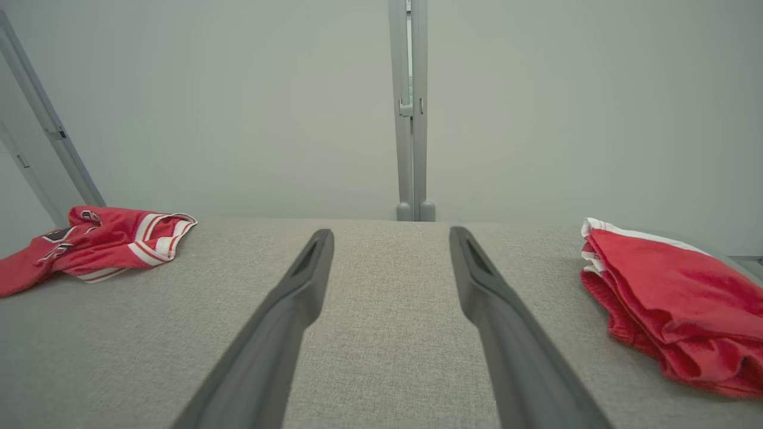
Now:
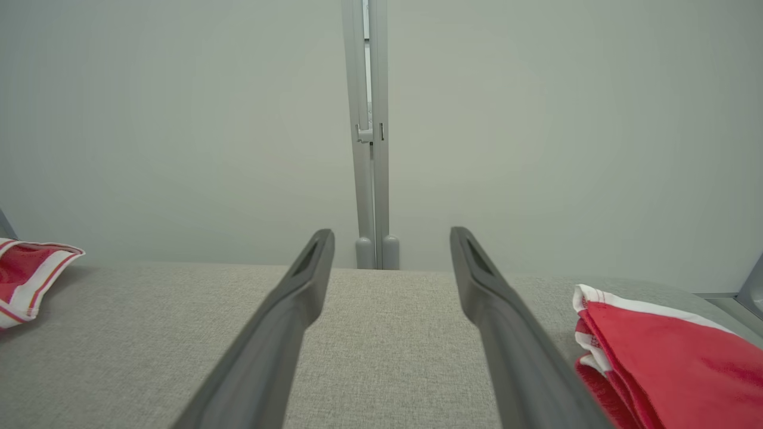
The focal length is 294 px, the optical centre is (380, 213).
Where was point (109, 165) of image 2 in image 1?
[186, 142]
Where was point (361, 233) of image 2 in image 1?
[401, 198]
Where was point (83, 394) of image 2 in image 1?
[233, 291]
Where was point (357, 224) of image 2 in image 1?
[398, 189]
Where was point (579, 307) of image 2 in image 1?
[586, 234]
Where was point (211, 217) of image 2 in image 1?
[272, 185]
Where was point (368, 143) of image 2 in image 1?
[409, 117]
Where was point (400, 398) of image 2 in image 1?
[452, 292]
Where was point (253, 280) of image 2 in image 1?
[328, 226]
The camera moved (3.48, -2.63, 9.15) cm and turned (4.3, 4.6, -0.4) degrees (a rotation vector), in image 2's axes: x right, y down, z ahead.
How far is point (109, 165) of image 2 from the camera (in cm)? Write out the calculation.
In image 1: (186, 142)
Lens distortion: too large to triangulate
Depth by eye ≈ 60.6 cm
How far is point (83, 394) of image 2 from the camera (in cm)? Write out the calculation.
In image 1: (233, 291)
Lens distortion: too large to triangulate
Depth by eye ≈ 20.3 cm
